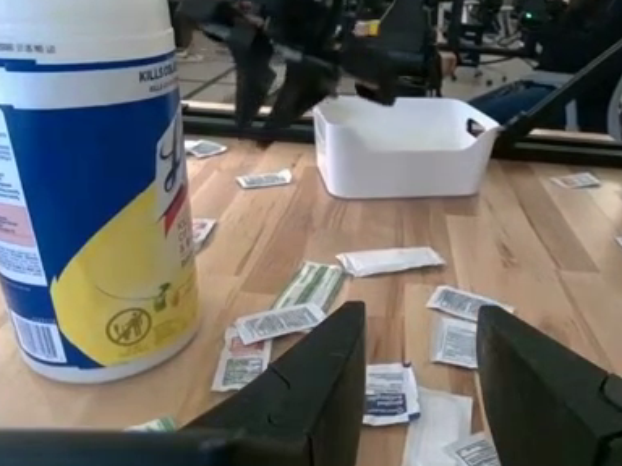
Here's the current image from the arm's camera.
Checking: how far is the tub at (59, 173) from the packets at (389, 392) (inches)?
Answer: 8.3 inches
What is the distance between the camera and the spot at (248, 351) (inches)?
Answer: 13.7 inches
Can you measure the spot at (256, 287) to the spot at (248, 351) (inches)?
Answer: 3.2 inches
Along the viewing direction, how far away is the spot at (423, 408) (inches)?
Answer: 11.8 inches
depth check: the packets at (389, 392) vs the tub at (59, 173), which is farther
Answer: The packets
